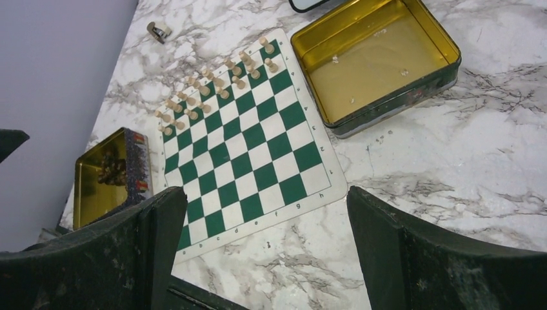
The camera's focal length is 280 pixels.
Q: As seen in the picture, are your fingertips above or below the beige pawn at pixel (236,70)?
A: In the picture, the fingertips are below the beige pawn at pixel (236,70).
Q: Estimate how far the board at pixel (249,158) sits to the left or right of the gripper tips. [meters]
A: To line the gripper up with the board at pixel (249,158), it needs to move 0.036 meters to the left.
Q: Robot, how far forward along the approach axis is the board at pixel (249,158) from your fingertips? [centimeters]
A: To be level with the board at pixel (249,158), the gripper must still advance 21.5 centimeters.
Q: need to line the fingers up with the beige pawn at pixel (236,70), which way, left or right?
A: In this image, the beige pawn at pixel (236,70) sits on the gripper's left.
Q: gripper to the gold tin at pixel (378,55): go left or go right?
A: Relative to my fingers, the gold tin at pixel (378,55) is on my right.
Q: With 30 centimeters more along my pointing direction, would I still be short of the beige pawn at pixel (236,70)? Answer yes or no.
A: Yes.
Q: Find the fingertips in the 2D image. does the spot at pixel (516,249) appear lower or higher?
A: The spot at pixel (516,249) is lower in the 2D image.
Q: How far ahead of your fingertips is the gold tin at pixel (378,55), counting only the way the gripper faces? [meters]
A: In the pointing direction, the distance still to close between the jaws and the gold tin at pixel (378,55) is 0.292 meters.
